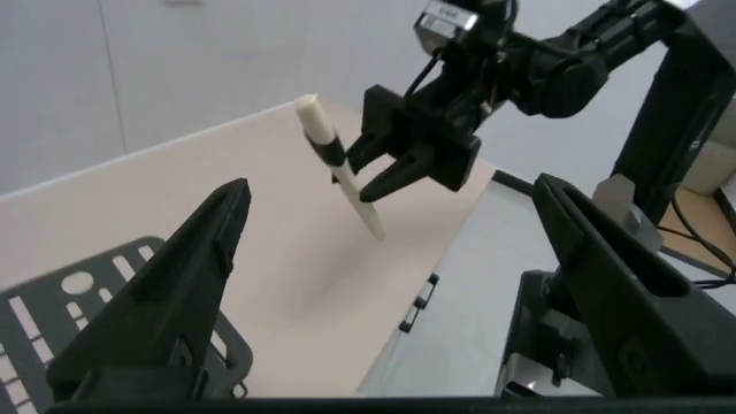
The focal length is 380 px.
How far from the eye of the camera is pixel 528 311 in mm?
503

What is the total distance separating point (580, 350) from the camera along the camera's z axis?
1.528ft

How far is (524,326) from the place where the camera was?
1.601 feet

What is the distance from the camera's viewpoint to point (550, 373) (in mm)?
446

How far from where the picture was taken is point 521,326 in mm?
490

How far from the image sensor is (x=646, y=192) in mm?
378

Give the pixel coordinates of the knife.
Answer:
[339, 173]
